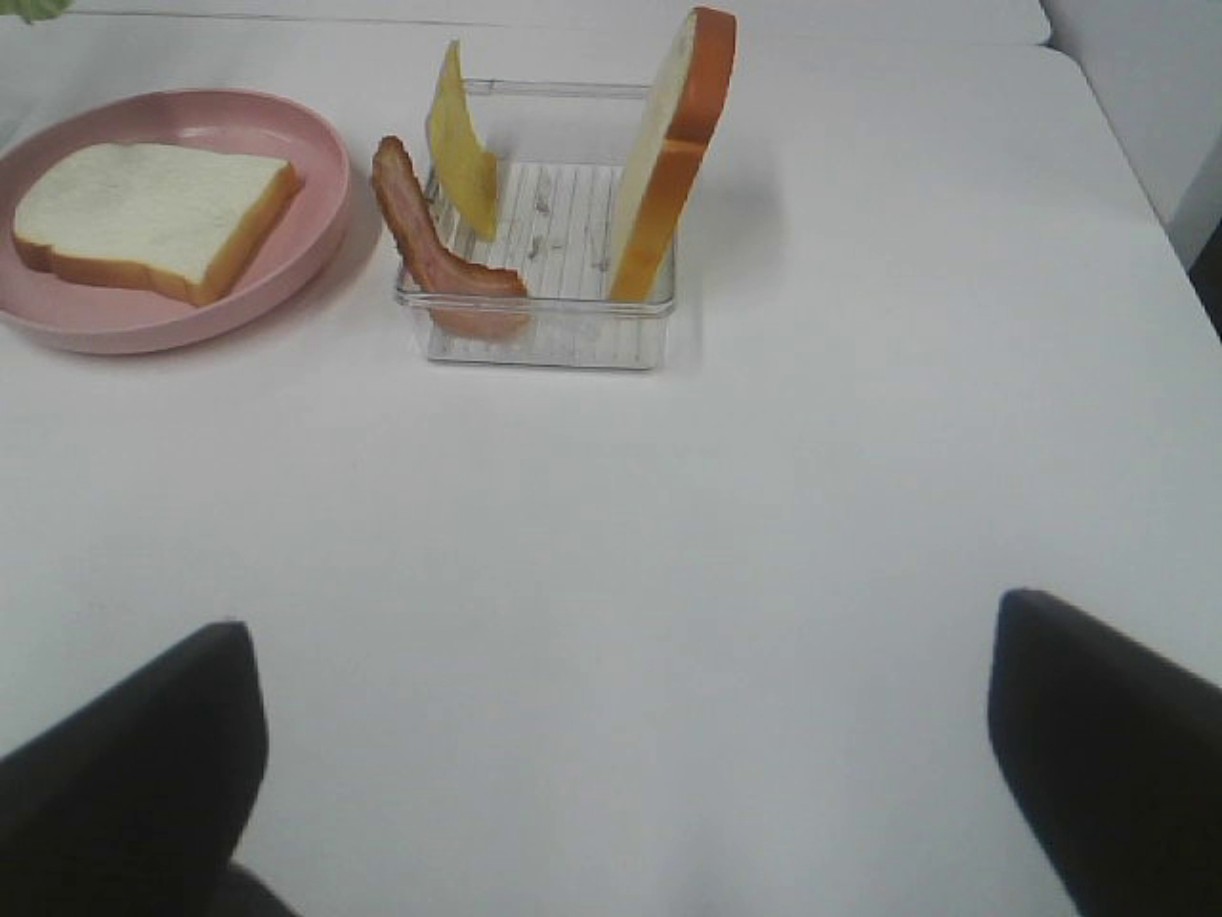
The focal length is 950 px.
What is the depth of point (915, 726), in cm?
36.1
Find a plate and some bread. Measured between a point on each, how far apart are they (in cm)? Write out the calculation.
Plate: pixel (69, 316), depth ≈ 49.4 cm
Bread: pixel (163, 218), depth ≈ 51.3 cm
Offset in the image plane ≈ 6.6 cm
Depth offset = 51.3 − 49.4 = 1.9 cm
Total distance = √(offset in the image plane² + depth offset²) = √(6.6² + 1.9²) = 6.9 cm
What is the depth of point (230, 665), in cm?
10.8
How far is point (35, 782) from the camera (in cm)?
8.0
